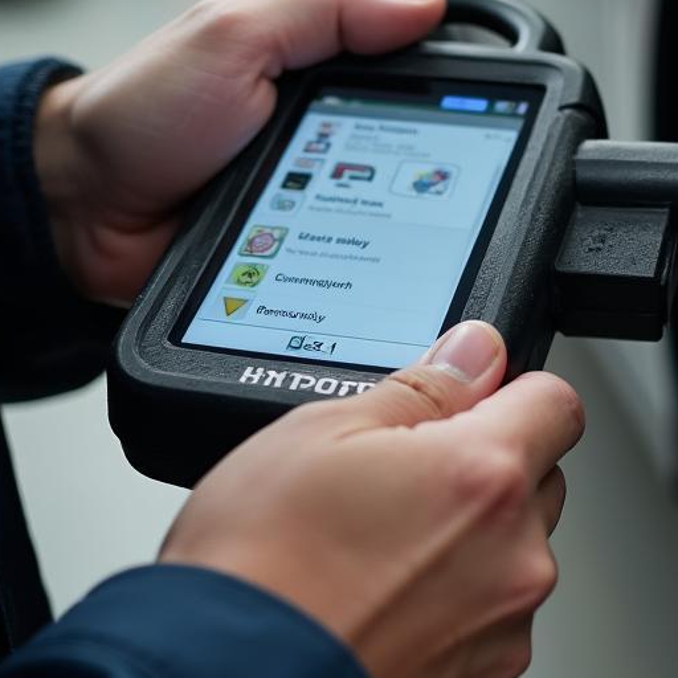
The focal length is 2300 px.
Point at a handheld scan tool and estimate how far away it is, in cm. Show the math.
Pixel: (362, 235)
Endpoints: (117, 435), (572, 64)
Size in pixels = sqrt((572 - 117)**2 + (435 - 64)**2) = 587 px
True size ~ 18.5 cm
Distance from the camera = focal length * true size / size in pixels = 2300 * 18.5 / 587 = 72.5 cm
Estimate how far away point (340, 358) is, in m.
0.69
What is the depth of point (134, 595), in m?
0.57
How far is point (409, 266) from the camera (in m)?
0.71
